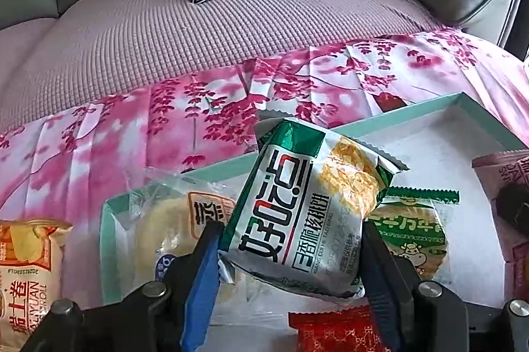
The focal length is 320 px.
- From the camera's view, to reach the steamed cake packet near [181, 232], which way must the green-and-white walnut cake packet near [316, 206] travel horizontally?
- left
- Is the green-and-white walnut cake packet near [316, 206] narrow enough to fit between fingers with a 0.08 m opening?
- yes
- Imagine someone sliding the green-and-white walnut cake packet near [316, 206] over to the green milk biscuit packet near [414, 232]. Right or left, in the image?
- right
